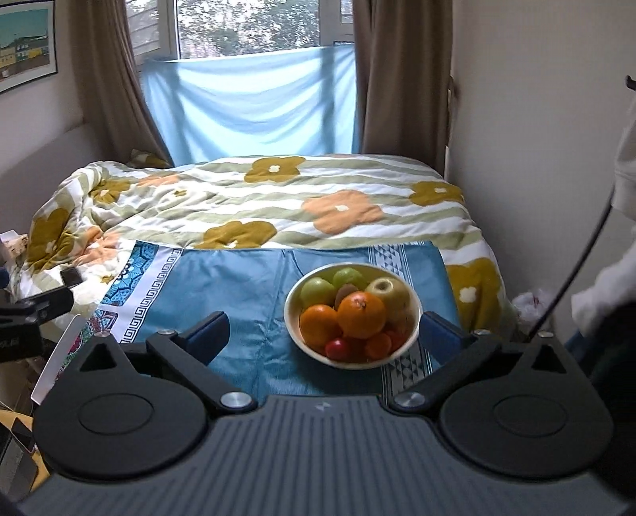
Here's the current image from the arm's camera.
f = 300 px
I need the width of the large orange at pixel (361, 310).
(A) 62 millimetres
(B) 114 millimetres

A

What's the distance from my viewpoint to the bowl at pixel (332, 269)?
(A) 501 millimetres
(B) 1075 millimetres

A

Estimate depth: the large orange at pixel (361, 310).
(A) 356 millimetres
(B) 1141 millimetres
(C) 2043 millimetres
(D) 638 millimetres

A

